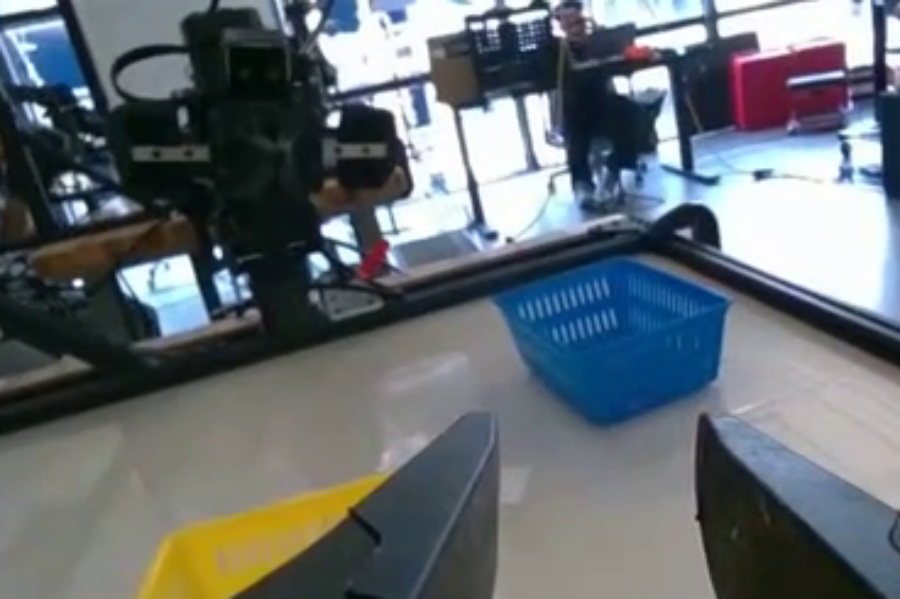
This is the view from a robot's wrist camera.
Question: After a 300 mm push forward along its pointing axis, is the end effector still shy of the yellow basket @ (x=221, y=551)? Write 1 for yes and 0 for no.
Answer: 0

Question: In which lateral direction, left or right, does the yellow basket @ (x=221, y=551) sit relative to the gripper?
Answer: left

